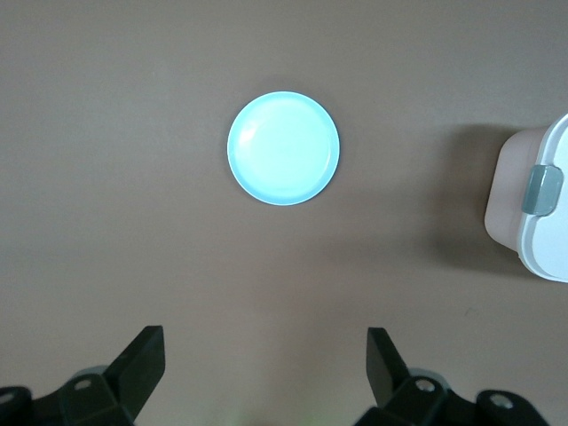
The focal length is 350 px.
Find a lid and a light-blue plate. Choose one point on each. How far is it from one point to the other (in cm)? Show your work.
Lid: at (543, 237), depth: about 45.6 cm
Light-blue plate: at (282, 146), depth: about 58.3 cm
Offset in the image plane: about 37.9 cm
Depth offset = 58.3 - 45.6 = 12.7 cm
Total distance = sqrt(offset in the image plane^2 + depth offset^2) = sqrt(37.9^2 + 12.7^2) = 40.0 cm
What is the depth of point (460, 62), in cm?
56.4
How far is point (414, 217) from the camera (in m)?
0.608
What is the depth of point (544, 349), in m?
0.651
